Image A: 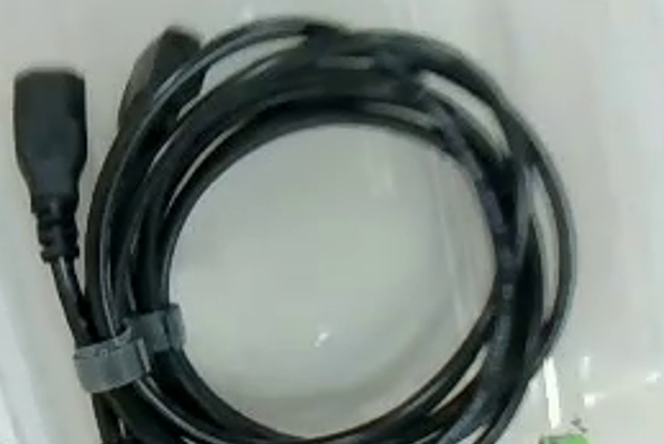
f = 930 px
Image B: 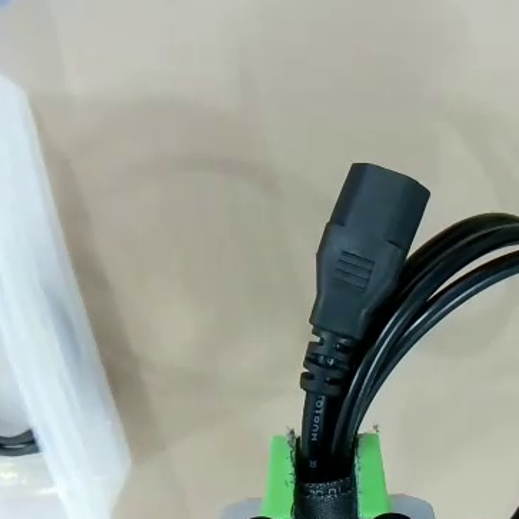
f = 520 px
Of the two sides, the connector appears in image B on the right.
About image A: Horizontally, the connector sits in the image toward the left.
